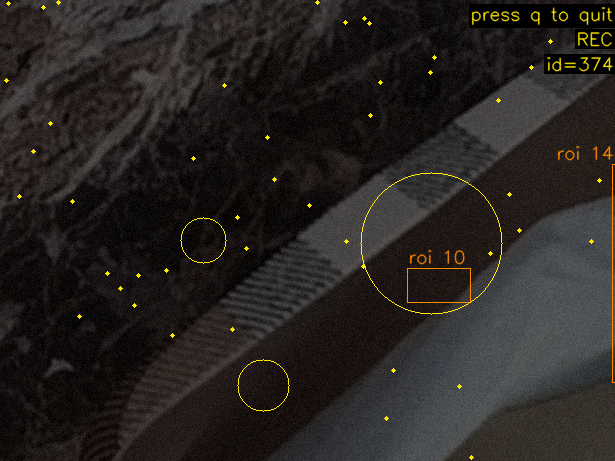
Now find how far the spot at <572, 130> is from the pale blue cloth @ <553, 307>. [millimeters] 34 mm
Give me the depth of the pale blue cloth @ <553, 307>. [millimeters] 117 mm
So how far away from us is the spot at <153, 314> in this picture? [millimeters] 161 mm
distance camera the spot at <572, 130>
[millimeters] 132 mm
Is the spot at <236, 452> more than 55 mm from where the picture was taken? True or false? true
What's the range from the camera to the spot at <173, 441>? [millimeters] 116 mm
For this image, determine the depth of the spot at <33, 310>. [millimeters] 155 mm
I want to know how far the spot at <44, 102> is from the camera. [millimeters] 158 mm
